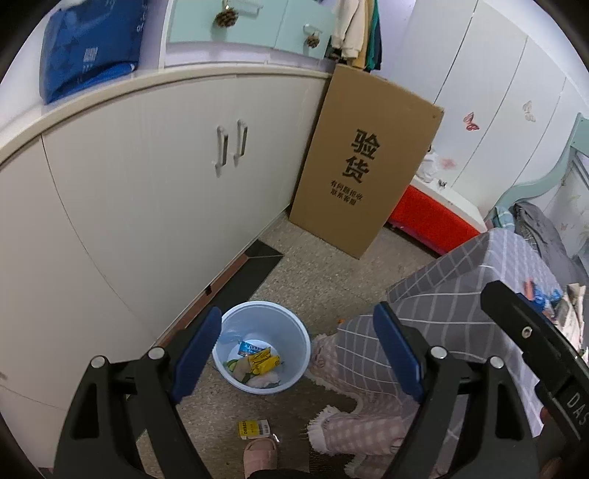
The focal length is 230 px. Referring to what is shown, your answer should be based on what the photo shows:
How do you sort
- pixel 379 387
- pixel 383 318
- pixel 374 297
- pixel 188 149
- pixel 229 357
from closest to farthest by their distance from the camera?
pixel 383 318 < pixel 379 387 < pixel 188 149 < pixel 229 357 < pixel 374 297

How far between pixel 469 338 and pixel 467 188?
61.46 inches

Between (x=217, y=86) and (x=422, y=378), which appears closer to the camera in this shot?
(x=422, y=378)

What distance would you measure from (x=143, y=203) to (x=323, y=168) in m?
0.771

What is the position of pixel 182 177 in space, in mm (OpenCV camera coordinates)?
(-233, -141, 404)

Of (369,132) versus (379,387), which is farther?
(369,132)

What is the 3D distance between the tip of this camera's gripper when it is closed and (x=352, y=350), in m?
0.327

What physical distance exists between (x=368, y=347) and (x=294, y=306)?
0.574 meters

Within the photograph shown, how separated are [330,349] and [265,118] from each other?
0.612 m

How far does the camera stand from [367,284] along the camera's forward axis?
1068mm

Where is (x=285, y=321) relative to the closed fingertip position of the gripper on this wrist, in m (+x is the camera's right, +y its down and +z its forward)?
(-0.031, 0.174, 0.479)

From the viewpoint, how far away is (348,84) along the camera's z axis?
0.665 m

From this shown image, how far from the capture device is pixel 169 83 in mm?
245

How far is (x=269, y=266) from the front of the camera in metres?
1.008

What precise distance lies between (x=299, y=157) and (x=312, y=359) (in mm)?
780

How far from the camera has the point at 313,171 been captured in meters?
0.975

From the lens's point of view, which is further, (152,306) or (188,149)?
(152,306)

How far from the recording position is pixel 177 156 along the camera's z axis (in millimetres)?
361

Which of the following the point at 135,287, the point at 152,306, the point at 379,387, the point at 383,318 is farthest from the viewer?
the point at 152,306

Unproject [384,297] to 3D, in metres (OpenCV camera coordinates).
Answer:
(0.432, 0.249, 1.039)

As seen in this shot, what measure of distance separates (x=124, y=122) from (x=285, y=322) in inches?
23.35

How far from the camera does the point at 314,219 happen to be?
113.4 cm

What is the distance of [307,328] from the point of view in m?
0.850

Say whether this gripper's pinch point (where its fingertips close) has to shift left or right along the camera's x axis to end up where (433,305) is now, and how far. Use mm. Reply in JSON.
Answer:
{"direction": "right", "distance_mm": 181}

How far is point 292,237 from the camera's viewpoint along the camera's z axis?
3.779ft

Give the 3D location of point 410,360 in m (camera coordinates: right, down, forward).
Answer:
(0.042, 0.042, 0.069)

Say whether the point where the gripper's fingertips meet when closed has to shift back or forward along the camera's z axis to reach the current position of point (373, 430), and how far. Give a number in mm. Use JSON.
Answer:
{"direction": "forward", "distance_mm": 78}
